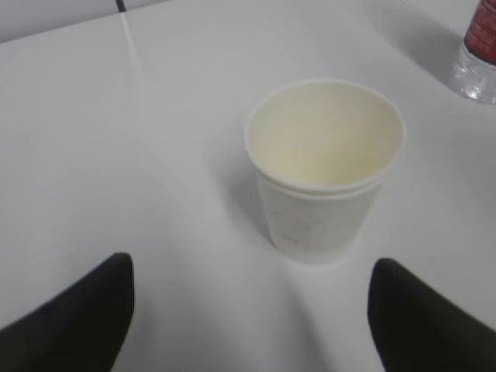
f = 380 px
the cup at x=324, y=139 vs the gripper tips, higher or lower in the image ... higher
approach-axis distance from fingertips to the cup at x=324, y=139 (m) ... 0.107
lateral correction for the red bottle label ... right
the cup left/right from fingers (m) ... 0.040 to the right
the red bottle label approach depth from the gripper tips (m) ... 0.189
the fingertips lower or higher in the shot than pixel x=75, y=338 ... higher
